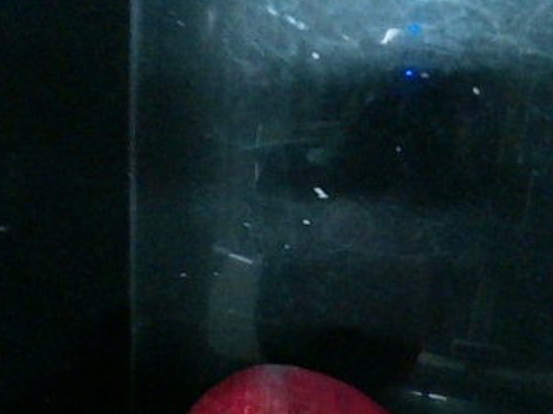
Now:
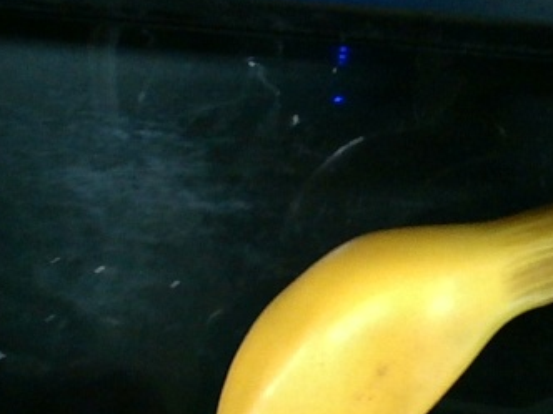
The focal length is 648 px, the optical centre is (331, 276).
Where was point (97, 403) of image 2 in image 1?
[425, 260]
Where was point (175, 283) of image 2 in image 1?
out of view
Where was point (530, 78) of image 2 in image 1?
out of view
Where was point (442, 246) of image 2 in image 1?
out of view
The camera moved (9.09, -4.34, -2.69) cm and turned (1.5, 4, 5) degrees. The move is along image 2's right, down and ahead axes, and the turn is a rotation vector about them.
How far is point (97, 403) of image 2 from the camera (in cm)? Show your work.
In image 1: (425, 260)
Lens distortion: small
Corrected for the turn = (425, 260) rotated by (-1.5, -4, -5) degrees = (378, 271)
Disparity in x = 378 - 97 = 281 px
Pixels from centre = 378 - 331 = 47 px
Depth = (focal length * move right - pixels from centre * move ahead) / disparity = (648 * 9.09 - 47 * (-2.69)) / 281 = (5890.32 - (-126.43)) / 281 = 6016.75 / 281 = 21.4 cm
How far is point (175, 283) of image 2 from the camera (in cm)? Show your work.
In image 1: out of view, so can't triangulate
Depth by eye ~ 19.5 cm
